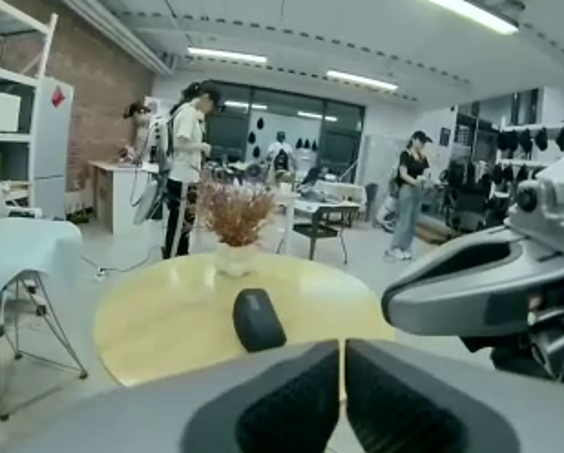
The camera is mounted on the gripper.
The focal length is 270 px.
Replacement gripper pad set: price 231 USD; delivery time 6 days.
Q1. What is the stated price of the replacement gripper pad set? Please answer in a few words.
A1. 231 USD

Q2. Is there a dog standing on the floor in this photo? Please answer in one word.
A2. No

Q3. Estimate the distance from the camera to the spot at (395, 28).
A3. 2.72 metres

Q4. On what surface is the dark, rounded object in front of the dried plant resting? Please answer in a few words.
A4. A round yellow table

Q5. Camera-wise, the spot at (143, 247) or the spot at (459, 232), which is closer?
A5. the spot at (143, 247)

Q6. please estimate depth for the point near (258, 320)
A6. 0.42 metres

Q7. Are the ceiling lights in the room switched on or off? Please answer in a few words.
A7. Switched on

